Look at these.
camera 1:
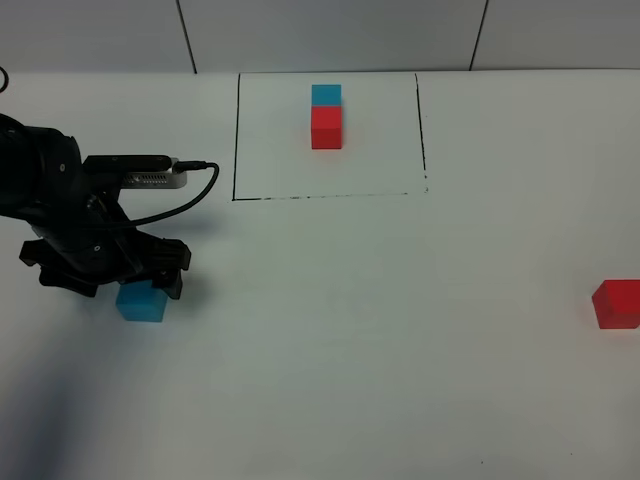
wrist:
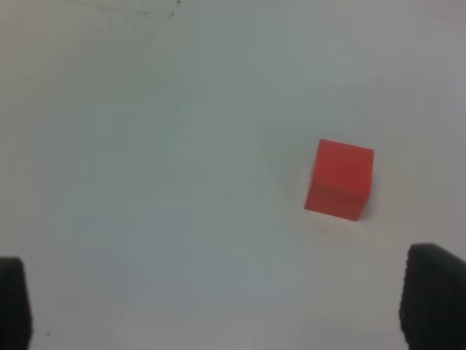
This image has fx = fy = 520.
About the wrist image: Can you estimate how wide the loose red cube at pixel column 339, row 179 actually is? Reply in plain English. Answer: I'd say 4.1 cm.
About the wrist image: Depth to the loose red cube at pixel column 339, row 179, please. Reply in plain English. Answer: The loose red cube at pixel column 339, row 179 sits about 37.6 cm away.
